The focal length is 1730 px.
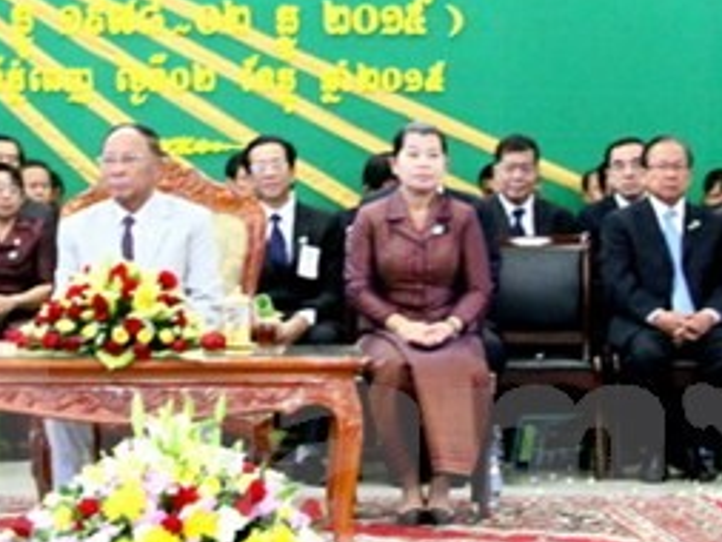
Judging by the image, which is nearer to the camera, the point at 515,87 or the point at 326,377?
the point at 326,377

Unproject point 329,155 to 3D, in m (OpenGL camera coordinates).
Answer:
(-0.15, 0.53, -7.94)

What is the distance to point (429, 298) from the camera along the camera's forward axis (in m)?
5.60

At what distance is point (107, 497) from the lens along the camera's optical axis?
277 centimetres

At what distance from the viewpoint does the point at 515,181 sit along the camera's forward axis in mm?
7168

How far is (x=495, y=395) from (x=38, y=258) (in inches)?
68.1

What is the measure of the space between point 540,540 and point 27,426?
284 cm

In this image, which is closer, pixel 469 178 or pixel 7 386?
pixel 7 386

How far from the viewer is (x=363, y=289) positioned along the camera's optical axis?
5632 millimetres

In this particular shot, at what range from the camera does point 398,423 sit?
5.33m

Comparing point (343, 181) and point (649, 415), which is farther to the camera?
point (343, 181)

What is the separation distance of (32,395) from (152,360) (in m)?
0.31

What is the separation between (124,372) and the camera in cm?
413

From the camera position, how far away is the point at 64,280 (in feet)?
16.0

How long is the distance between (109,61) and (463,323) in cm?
302

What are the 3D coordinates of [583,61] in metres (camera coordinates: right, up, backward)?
(1.02, 0.97, -8.06)

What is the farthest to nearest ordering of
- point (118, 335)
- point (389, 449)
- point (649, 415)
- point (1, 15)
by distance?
point (1, 15)
point (649, 415)
point (389, 449)
point (118, 335)

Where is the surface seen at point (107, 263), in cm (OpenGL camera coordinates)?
(-63, 2, -428)

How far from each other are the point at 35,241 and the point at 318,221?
3.47ft

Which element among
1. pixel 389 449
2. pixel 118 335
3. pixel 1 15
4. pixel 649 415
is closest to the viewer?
pixel 118 335

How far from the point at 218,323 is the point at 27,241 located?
5.51 ft

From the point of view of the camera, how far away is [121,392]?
4158 mm

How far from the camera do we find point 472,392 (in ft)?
17.5
